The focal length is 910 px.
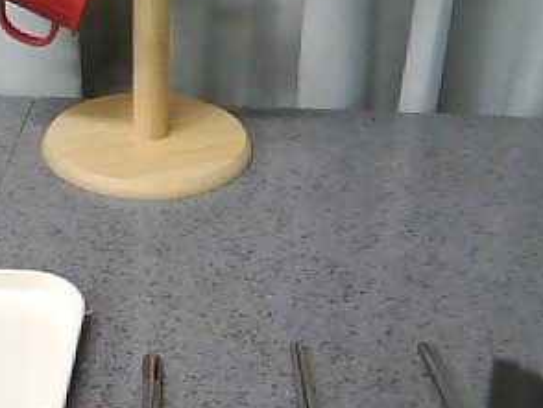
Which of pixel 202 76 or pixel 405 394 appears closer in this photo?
pixel 405 394

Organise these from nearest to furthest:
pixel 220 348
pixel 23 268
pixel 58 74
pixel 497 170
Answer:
pixel 220 348
pixel 23 268
pixel 497 170
pixel 58 74

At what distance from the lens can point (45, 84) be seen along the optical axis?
2.388 feet

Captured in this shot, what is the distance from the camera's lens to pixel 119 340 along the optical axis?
1.553 ft

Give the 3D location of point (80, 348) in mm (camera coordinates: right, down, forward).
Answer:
(-99, 75, 465)

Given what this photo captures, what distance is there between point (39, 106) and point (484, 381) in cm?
40.8

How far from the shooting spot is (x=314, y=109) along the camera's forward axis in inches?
29.08

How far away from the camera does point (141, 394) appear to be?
1.447 ft

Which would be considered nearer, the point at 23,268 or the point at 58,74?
the point at 23,268

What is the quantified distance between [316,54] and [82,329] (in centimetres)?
33.5

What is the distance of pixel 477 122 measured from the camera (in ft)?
2.43

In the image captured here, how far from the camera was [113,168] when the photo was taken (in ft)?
1.99

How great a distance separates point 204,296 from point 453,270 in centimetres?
15.4

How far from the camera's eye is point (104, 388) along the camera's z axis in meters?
0.44

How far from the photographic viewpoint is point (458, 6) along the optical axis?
72.4 cm

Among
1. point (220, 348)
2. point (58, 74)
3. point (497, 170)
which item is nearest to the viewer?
point (220, 348)

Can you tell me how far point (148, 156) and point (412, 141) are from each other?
0.21m

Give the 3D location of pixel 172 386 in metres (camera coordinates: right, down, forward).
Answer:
(-0.049, 0.091, 0.447)

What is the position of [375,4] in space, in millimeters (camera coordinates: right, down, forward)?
(81, -155, 716)

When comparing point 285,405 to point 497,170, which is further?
point 497,170

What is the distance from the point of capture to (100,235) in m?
0.56

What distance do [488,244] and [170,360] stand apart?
0.755 ft

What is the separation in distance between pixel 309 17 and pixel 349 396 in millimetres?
353
